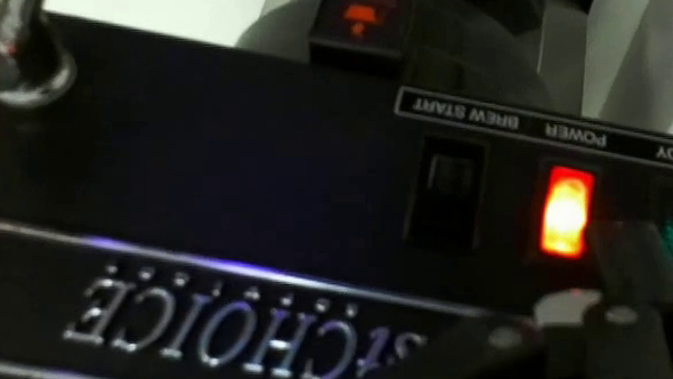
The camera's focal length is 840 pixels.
Give the depth of the dark brew-start switch @ column 447, row 190 relative to the camera.

About 19.5 cm from the camera.

Give me the depth of the spot at column 421, row 118.

Maybe 20.6 cm.

So is the spot at column 340, row 215 further from the camera than 50 cm, would you say? Write 1 for yes and 0 for no.

0

Need depth of the spot at column 131, row 325 from the camera.

Maybe 17.2 cm.

I'm wondering how far the spot at column 421, row 118 is from the dark brew-start switch @ column 447, row 190.

About 2.2 cm, straight-line.

In this image, which is closer: the spot at column 152, row 11 or the spot at column 463, row 188?

The spot at column 463, row 188, by the look of it.

